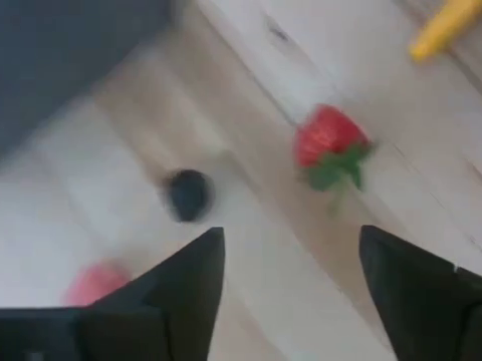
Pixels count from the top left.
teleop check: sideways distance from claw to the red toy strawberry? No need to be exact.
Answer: right by 2cm
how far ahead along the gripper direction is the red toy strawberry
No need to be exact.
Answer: 5cm
